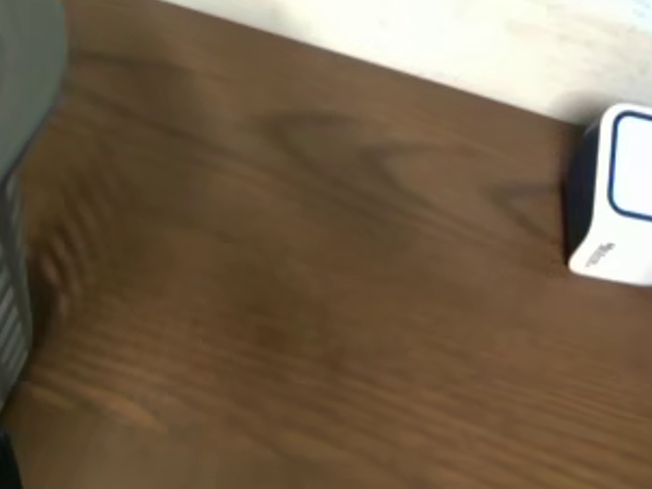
<question>the surface at 138,31 or the surface at 29,449 nearer to camera
Reply in plain English.</question>
<answer>Measured from the camera, the closer of the surface at 138,31 and the surface at 29,449 is the surface at 29,449.</answer>
<question>what's the gap in depth from the surface at 50,464 to the surface at 104,233
Reply in plain English.</question>
<answer>The depth of the surface at 104,233 minus the depth of the surface at 50,464 comes out to 0.073 m.</answer>
<question>Let me know the depth of the surface at 57,80. Reply in plain English.</question>
<answer>The estimated depth of the surface at 57,80 from the camera is 0.232 m.</answer>
